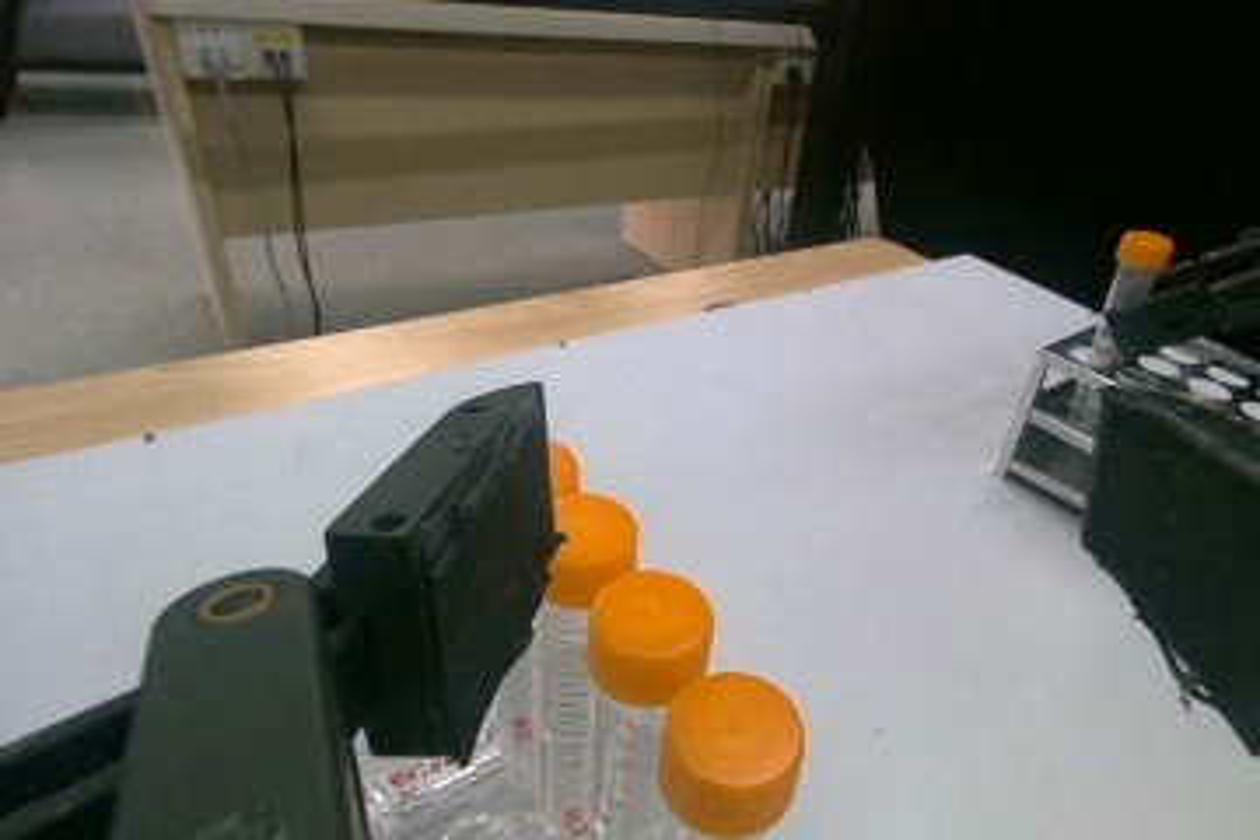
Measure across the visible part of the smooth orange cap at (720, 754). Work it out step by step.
Actual span ≈ 2.0 cm
Edge pixels: (659, 754), (803, 754)
Span in pixels = 803 - 659 = 144 px
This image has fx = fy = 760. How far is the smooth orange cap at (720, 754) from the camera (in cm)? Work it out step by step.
Distance from the camera = focal length * actual span / span in pixels = 760 * 2.0 / 144 = 10.6 cm
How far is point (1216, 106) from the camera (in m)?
1.009
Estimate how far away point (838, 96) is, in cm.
147.4
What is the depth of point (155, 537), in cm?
28.2
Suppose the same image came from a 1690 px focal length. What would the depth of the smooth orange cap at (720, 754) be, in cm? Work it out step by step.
Distance from the camera = focal length * actual span / span in pixels = 1690 * 2.0 / 144 = 23.5 cm
